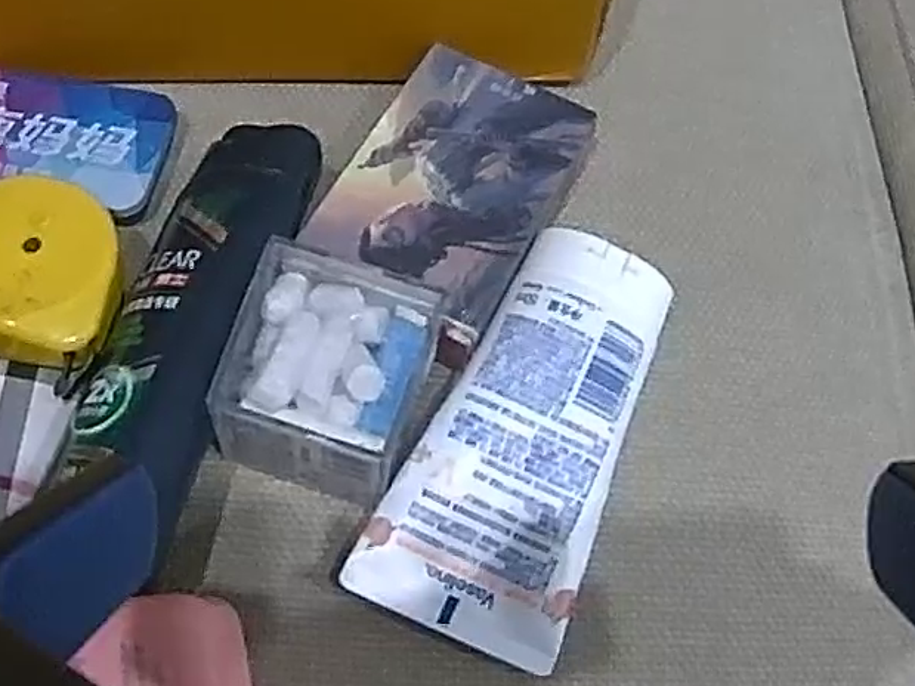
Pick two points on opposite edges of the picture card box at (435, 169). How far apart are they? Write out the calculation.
Real span: about 5.9 cm
Edges: (374, 129), (534, 235)
Span in the image = sqrt((534 - 374)^2 + (235 - 129)^2) = 192 px
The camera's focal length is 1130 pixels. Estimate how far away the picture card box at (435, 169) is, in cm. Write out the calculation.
Depth = focal length * real span / span in the image = 1130 * 5.9 / 192 = 34.7 cm
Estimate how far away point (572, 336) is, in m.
0.308
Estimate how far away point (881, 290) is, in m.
0.367
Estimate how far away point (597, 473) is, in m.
0.294
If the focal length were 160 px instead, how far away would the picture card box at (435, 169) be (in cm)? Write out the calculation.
Depth = focal length * real span / span in the image = 160 * 5.9 / 192 = 4.9 cm
